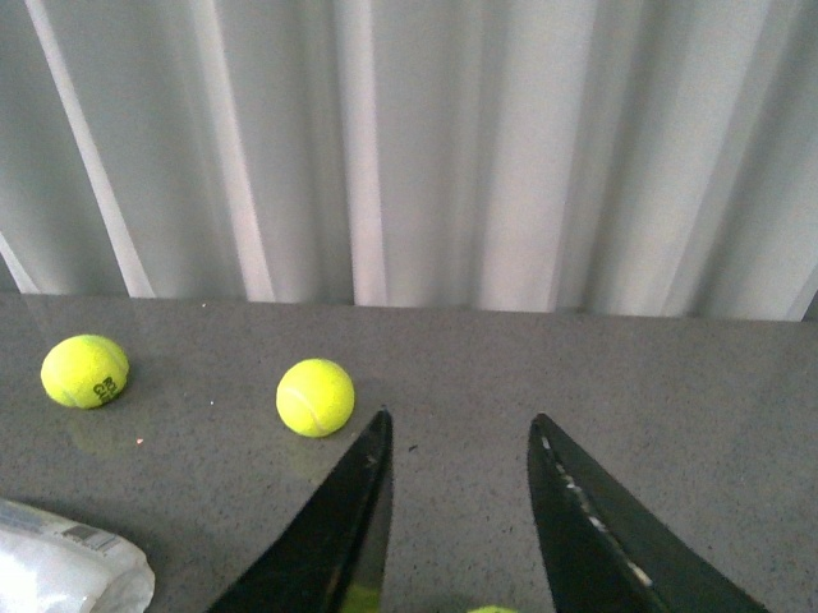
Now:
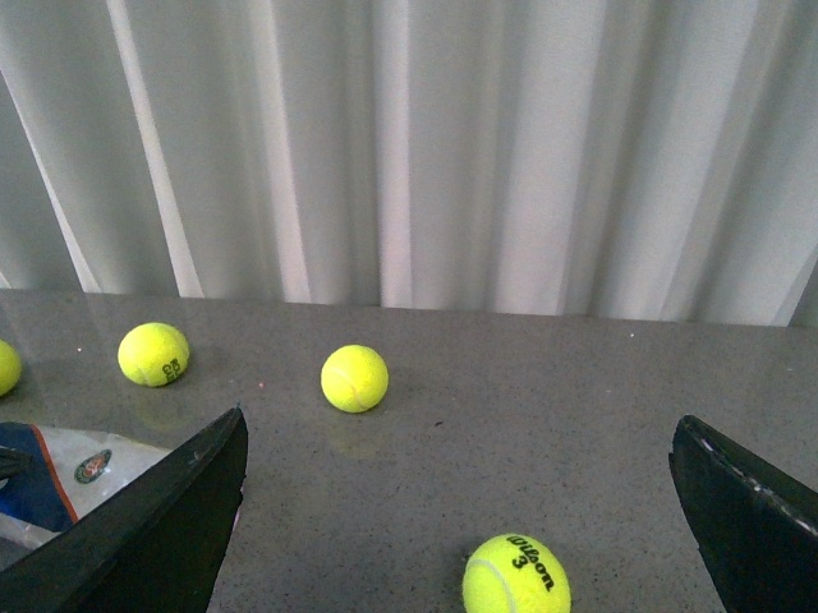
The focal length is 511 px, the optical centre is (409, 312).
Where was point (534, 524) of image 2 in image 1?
[521, 575]
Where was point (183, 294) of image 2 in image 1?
[133, 294]
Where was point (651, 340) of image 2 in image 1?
[652, 340]
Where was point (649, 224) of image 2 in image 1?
[651, 211]
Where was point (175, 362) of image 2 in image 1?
[110, 381]
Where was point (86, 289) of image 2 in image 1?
[23, 290]
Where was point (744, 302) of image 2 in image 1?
[754, 296]
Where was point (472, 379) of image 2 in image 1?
[452, 392]
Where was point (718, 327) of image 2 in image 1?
[725, 324]
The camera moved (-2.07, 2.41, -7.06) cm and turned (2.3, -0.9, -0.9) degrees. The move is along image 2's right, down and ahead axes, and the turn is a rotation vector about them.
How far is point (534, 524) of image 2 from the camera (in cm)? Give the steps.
In image 1: (521, 575)
Lens distortion: small
With the camera's turn undone = (521, 575) rotated by (-2.3, 0.9, 0.9) degrees = (528, 604)
Parallax in y = 604 - 524 = 80 px
Pixels from centre = 604 - 312 = 292 px
Depth = (focal length * move down - pixels from centre * move ahead) / parallax = (511 * 2.41 - 292 * (-7.06)) / 80 = (1231.51 - (-2061.52)) / 80 = 3293.03 / 80 = 41.2 cm
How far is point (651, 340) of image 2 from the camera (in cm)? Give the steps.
In image 1: (652, 340)
Lens distortion: small
With the camera's turn undone = (652, 340) rotated by (-2.3, 0.9, 0.9) degrees = (662, 365)
Parallax in y = 365 - 340 = 25 px
Pixels from centre = 365 - 312 = 53 px
Depth = (focal length * move down - pixels from centre * move ahead) / parallax = (511 * 2.41 - 53 * (-7.06)) / 25 = (1231.51 - (-374.18)) / 25 = 1605.69 / 25 = 64.2 cm
